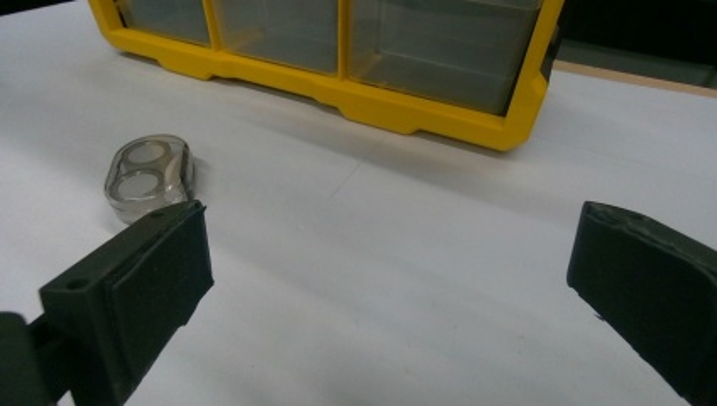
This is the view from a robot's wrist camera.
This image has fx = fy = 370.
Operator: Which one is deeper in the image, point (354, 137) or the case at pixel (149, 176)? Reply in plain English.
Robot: Of the pair the case at pixel (149, 176) and point (354, 137), the one farther out is point (354, 137).
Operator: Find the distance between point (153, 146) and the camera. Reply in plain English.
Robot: The distance between the lens and point (153, 146) is 21.4cm.
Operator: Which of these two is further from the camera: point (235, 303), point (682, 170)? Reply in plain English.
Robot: Out of point (235, 303) and point (682, 170), the one further from the camera is point (682, 170).
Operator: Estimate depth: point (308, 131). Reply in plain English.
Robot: The distance from the camera to point (308, 131) is 26.7cm.
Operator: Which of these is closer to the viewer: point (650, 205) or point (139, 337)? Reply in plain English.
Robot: Of point (650, 205) and point (139, 337), the one in front from the camera's view is point (139, 337).
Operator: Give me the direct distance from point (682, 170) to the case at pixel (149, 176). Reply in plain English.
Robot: Measured in 3D, the distance from point (682, 170) to the case at pixel (149, 176) is 33.0cm.
